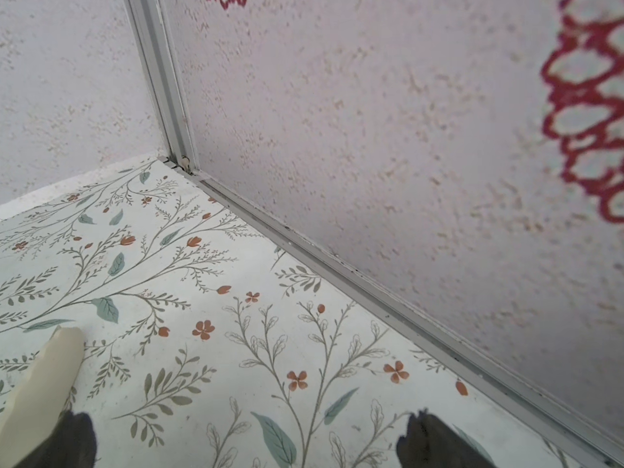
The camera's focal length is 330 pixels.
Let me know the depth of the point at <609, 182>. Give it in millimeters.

191 mm

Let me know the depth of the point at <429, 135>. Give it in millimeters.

243 mm

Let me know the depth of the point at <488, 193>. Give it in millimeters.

233 mm

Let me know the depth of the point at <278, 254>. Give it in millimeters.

297 mm

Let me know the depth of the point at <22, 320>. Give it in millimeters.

236 mm

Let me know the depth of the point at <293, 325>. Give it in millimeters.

239 mm

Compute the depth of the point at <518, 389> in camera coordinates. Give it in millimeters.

260 mm

